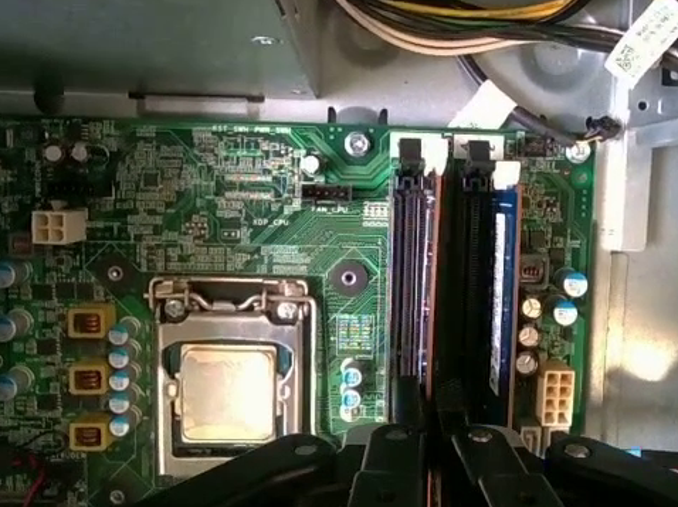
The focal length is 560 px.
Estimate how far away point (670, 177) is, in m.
0.20
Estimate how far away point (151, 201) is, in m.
0.18
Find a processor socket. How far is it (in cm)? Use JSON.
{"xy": [229, 368], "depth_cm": 17.9}
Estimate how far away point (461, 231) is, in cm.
16.0
